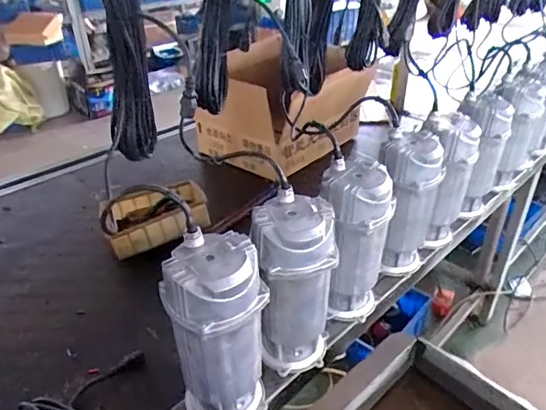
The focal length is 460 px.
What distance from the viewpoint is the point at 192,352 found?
64.5cm

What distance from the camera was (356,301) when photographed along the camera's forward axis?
35.58 inches

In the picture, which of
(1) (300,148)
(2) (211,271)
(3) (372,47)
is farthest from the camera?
(1) (300,148)

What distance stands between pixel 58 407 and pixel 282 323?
36.3 centimetres

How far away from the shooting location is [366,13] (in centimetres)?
122.2

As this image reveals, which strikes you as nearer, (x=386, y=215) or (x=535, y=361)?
(x=386, y=215)

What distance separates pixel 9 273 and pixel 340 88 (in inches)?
39.96

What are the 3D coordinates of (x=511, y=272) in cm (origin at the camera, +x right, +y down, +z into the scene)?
(110.3, 31.2, 213.0)

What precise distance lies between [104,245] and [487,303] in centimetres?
158.1

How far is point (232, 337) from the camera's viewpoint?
0.60m

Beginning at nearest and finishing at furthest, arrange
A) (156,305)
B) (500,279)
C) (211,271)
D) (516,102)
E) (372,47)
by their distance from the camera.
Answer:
(211,271) → (156,305) → (516,102) → (372,47) → (500,279)

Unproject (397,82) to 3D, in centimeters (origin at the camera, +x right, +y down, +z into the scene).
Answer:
(50.6, -50.0, 188.3)

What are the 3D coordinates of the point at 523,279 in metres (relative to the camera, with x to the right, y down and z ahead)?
(1.175, 0.348, 2.164)

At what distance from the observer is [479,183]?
45.17 inches

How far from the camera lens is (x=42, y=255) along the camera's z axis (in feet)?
3.54

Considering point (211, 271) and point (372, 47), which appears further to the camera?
point (372, 47)

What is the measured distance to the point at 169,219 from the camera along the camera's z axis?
3.553 ft

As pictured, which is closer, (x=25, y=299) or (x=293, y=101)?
(x=25, y=299)

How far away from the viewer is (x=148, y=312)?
95.7 cm

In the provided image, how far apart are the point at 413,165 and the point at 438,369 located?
379mm

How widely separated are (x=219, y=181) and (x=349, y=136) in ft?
1.64

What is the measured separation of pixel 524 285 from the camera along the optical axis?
2145 mm

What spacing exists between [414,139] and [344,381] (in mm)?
486
